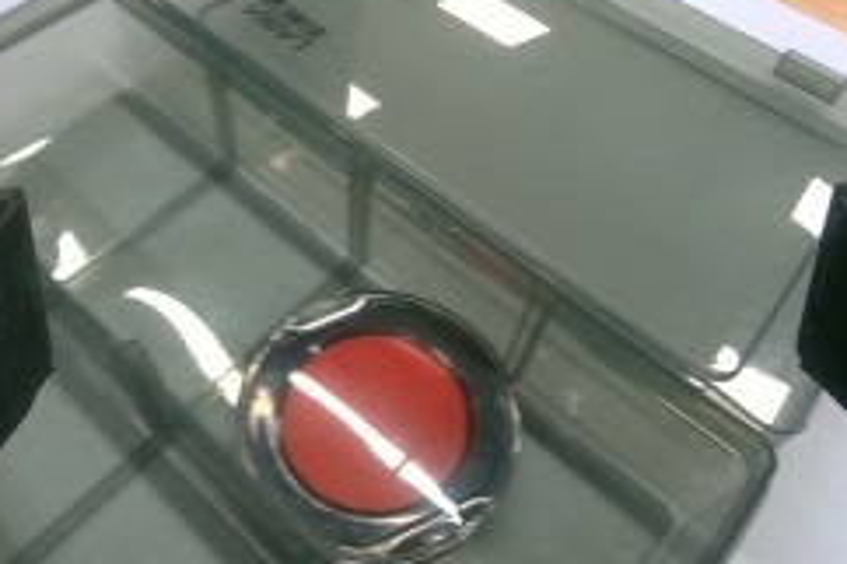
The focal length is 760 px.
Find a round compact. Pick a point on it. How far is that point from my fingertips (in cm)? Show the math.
Where the fingertips would meet: pixel (426, 271), depth ≈ 11.2 cm
Round compact: pixel (379, 408), depth ≈ 16.6 cm
Forward = object depth - fingertip depth = 16.6 - 11.2 = 5.4 cm
Right of the fingertips ≈ -0.6 cm
Down from the fingertips ≈ 3.3 cm
Total distance = √(forward² + right² + down²) = √(5.4² + (-0.6)² + 3.3²) = 6.4 cm
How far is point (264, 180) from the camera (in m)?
0.209
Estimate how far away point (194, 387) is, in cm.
17.6
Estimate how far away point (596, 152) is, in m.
0.223
